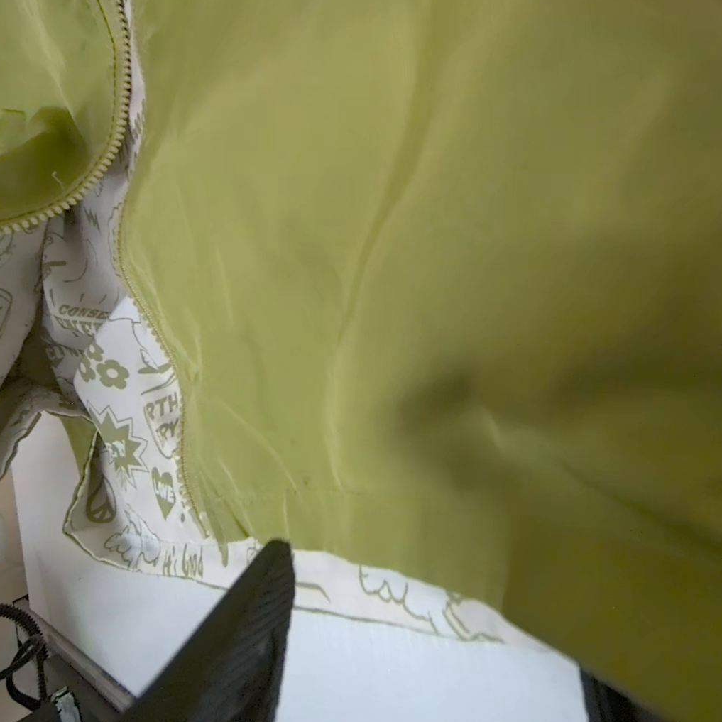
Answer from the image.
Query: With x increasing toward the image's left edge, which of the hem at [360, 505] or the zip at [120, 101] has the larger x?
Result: the zip
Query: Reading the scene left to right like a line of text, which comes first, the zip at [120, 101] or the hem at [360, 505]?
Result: the zip
